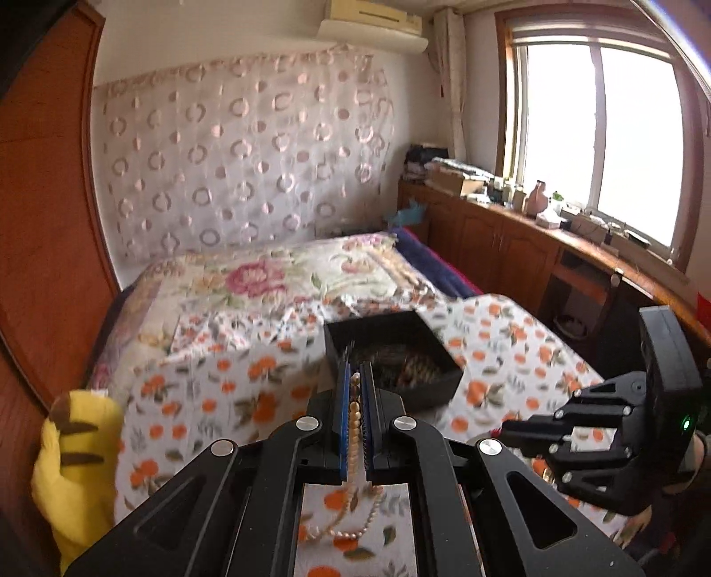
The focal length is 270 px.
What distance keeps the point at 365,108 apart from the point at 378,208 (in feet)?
2.862

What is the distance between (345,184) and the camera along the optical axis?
2.027 meters

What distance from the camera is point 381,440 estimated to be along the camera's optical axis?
0.076 metres

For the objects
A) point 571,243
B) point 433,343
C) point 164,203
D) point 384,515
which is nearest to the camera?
point 384,515

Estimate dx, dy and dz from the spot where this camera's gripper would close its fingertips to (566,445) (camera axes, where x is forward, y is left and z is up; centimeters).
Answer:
(0.1, -15.2, -6.8)

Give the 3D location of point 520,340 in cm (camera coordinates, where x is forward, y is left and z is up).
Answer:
(39.5, -27.6, -6.3)

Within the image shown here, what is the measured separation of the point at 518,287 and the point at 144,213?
2.546 m

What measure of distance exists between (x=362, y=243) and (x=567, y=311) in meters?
1.388

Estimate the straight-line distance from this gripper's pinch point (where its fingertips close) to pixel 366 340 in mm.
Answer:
233

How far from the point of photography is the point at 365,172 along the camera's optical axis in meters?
2.024

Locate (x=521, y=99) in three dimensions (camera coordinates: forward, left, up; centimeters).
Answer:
(130.3, -122.1, 149.0)

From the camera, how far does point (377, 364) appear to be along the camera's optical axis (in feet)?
1.091

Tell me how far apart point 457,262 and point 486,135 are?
1.053 m

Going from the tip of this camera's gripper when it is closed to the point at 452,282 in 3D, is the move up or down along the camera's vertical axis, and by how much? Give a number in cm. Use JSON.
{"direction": "up", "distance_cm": 11.9}

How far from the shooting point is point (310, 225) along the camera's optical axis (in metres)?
2.123

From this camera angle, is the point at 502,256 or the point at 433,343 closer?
the point at 433,343

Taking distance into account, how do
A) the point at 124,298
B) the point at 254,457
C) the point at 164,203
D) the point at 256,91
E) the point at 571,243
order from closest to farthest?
1. the point at 254,457
2. the point at 124,298
3. the point at 571,243
4. the point at 256,91
5. the point at 164,203

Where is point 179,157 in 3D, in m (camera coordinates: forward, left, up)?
(1.427, 1.231, 1.016)

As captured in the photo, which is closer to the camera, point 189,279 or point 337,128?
point 189,279

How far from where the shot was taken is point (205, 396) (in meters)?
0.294

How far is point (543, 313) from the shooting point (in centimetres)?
129.2

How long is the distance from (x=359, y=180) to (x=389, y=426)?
2.216 meters

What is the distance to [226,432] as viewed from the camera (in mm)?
256

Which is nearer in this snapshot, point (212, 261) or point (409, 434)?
point (409, 434)

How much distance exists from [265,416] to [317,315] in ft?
2.012

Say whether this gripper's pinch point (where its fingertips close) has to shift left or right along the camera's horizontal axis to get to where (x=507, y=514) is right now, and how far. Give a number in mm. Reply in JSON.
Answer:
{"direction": "right", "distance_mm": 34}

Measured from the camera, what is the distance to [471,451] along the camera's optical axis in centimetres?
6.9
